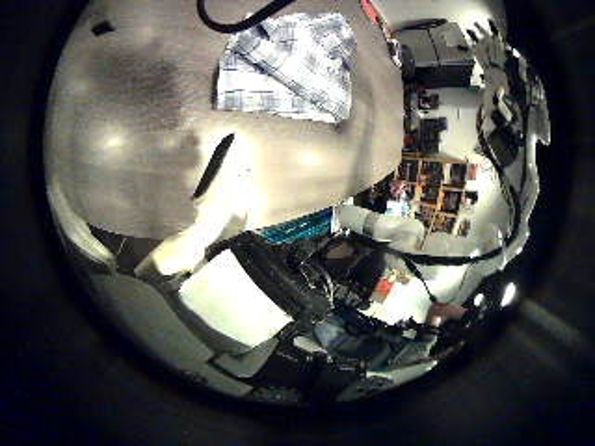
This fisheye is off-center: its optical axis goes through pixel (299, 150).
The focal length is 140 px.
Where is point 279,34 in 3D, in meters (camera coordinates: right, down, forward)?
(-0.033, -0.189, 0.186)

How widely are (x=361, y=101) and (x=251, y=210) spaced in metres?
0.432

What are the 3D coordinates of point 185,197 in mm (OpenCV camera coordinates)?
(-158, 65, 153)

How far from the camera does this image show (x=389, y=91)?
61.2 centimetres

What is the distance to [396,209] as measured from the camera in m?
1.330

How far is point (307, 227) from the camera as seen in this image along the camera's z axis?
0.431m

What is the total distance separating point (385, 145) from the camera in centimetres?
58.5

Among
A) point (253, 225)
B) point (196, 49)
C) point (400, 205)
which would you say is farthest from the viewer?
point (400, 205)

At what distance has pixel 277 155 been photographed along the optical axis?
24.4 centimetres

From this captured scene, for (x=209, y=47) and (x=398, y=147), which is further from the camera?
(x=398, y=147)

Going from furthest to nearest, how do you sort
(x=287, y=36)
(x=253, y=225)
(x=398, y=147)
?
1. (x=398, y=147)
2. (x=253, y=225)
3. (x=287, y=36)

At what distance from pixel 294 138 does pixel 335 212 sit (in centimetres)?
37.8

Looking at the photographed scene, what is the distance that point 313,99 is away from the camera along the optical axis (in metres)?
0.252

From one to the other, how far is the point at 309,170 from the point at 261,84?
189 millimetres

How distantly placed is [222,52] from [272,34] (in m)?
0.085

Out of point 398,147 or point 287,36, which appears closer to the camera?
point 287,36

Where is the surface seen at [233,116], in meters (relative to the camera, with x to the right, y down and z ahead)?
(-0.097, -0.050, 0.191)

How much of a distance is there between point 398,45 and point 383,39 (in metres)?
0.155

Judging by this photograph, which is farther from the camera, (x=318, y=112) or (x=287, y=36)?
(x=318, y=112)

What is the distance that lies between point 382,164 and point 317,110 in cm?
45.9

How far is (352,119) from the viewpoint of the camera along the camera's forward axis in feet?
1.264

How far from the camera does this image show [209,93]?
166 mm

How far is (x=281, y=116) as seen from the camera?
0.237 meters
